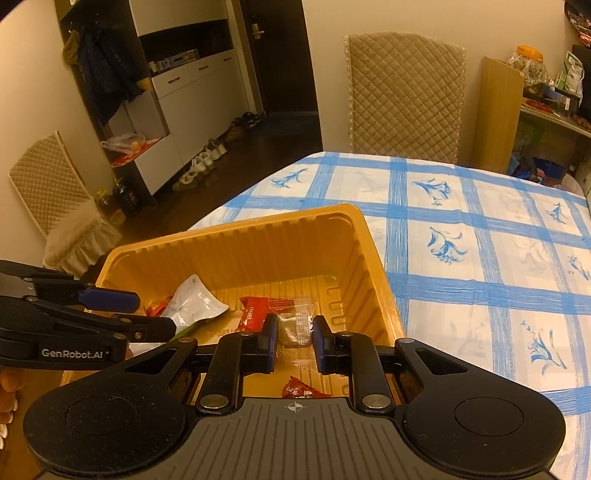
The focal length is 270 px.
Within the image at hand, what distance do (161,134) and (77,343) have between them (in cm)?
213.9

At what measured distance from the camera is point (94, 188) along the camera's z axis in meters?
1.584

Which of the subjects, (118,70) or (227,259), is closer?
(227,259)

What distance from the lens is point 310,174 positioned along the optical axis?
0.416 metres

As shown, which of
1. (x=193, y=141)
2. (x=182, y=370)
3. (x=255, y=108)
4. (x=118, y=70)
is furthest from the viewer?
(x=255, y=108)

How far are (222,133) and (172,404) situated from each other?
107.12 inches

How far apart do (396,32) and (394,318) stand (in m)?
0.973

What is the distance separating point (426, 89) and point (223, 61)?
2200 mm

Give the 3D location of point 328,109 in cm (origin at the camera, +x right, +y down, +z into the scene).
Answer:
(15.1, -67.5, 114.5)

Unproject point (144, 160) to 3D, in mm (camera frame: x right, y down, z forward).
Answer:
(-1069, -676, 1667)

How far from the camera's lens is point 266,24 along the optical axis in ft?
6.811

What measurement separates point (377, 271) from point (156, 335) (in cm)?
16.1

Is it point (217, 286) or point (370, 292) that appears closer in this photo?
point (370, 292)

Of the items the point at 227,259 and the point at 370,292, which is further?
the point at 227,259

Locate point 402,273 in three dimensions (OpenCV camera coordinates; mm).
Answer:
(108, 19, 266)

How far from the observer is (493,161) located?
2.517ft

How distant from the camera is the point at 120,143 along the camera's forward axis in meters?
1.641

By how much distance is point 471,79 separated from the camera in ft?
2.570

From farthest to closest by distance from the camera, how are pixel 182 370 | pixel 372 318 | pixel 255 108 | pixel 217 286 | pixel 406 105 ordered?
pixel 255 108 > pixel 406 105 > pixel 217 286 > pixel 372 318 > pixel 182 370

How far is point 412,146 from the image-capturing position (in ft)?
3.009

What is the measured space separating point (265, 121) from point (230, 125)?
1.484ft

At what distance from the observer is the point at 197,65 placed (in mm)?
1842

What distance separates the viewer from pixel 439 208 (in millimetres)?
325
